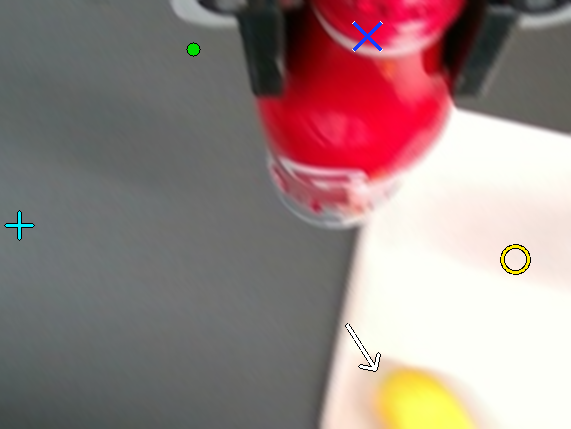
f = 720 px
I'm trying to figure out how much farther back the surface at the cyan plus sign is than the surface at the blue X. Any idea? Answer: 387 mm
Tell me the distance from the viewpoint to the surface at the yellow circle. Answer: 503 mm
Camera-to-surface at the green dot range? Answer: 542 mm
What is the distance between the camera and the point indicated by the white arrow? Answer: 483 mm
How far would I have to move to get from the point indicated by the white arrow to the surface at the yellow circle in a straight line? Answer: 128 mm
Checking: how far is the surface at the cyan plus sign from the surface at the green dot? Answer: 174 mm
